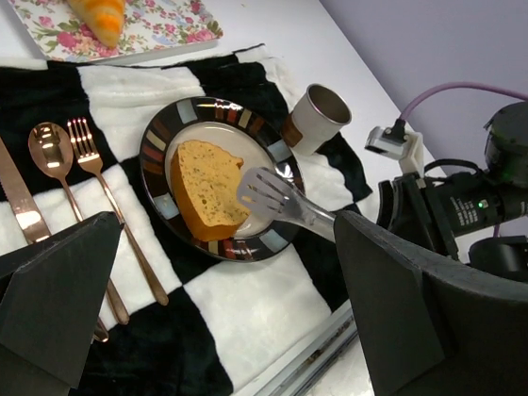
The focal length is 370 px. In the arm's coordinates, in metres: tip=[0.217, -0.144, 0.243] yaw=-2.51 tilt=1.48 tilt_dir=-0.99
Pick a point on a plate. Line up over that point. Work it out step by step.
Plate: pixel (221, 122)
Going straight down, the gripper lands at: (107, 324)
Gap right in the picture ≈ 0.097 m
Gap up in the picture ≈ 0.263 m
Picture right, in the arm's axes = (cos(yaw), sin(yaw)) = (cos(-2.51), sin(-2.51)) = (-0.807, -0.590)
Picture up, in the arm's axes = (-sin(yaw), cos(yaw)) = (0.590, -0.807)
Move = gap right × picture right + gap up × picture up = 0.097 × (-0.807, -0.590) + 0.263 × (0.590, -0.807) = (0.077, -0.269) m
New position = tip + move = (0.217, -0.144) + (0.077, -0.269) = (0.294, -0.413) m
Distance to move = √(0.077² + (-0.269)²) = 0.280 m
Lined up before moving (within 0.02 m)? 0.280 ≥ 0.02, so no
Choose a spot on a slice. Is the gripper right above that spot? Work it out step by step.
Slice: pixel (204, 171)
Going straight down, the gripper lands at: (107, 324)
Gap right in the picture ≈ 0.071 m
Gap up in the picture ≈ 0.166 m
Picture right, in the arm's axes = (cos(yaw), sin(yaw)) = (cos(-2.51), sin(-2.51)) = (-0.807, -0.590)
Picture up, in the arm's axes = (-sin(yaw), cos(yaw)) = (0.590, -0.807)
Move = gap right × picture right + gap up × picture up = 0.071 × (-0.807, -0.590) + 0.166 × (0.590, -0.807) = (0.041, -0.176) m
New position = tip + move = (0.217, -0.144) + (0.041, -0.176) = (0.258, -0.320) m
Distance to move = √(0.041² + (-0.176)²) = 0.181 m
Lined up (within 0.02 m)? 0.181 ≥ 0.02, so no
